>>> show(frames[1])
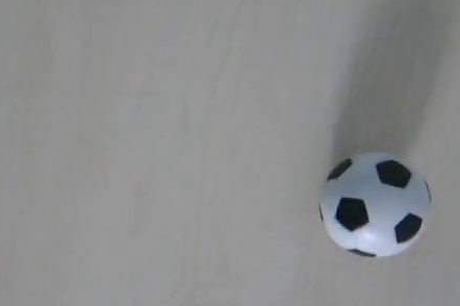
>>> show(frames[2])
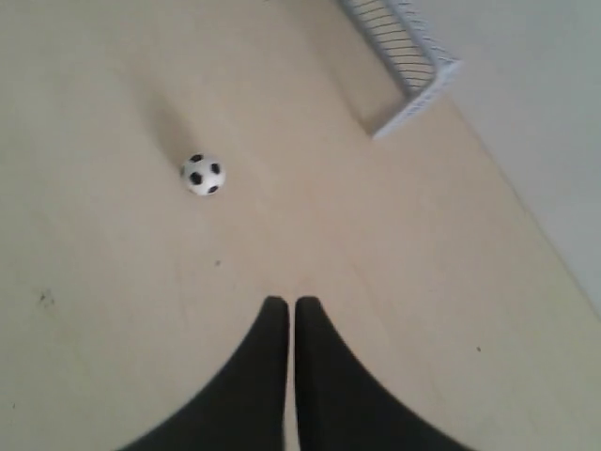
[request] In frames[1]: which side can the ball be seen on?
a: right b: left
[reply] a: right
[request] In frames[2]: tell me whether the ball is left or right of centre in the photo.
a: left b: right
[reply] a: left
